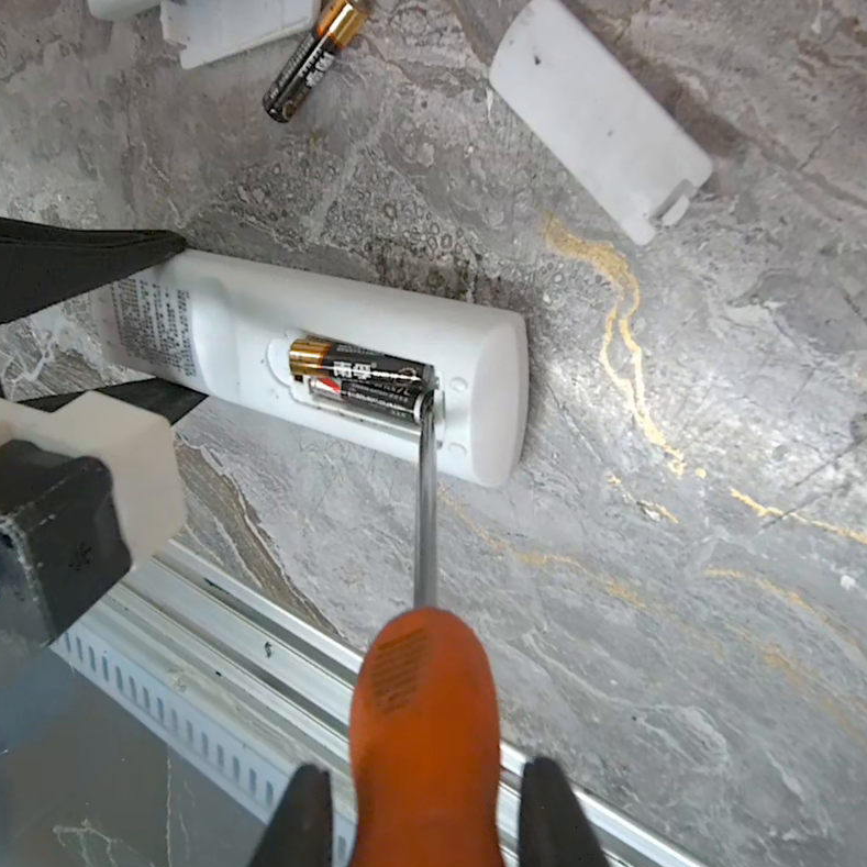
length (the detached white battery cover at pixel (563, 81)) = 0.06 m.
